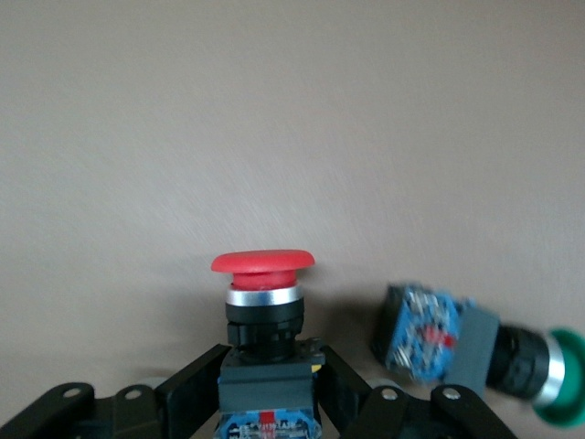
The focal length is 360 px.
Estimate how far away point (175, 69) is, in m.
0.177
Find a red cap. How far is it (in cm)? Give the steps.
Location: (260, 270)
Edge pixels: (212, 270), (295, 270)
Apparent size = 295 - 212 = 83 px
Actual size ~ 3.1 cm
Distance from the camera = focal length * actual size / apparent size = 360 * 3.1 / 83 = 13.4 cm
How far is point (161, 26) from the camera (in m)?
0.180
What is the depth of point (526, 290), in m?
0.169
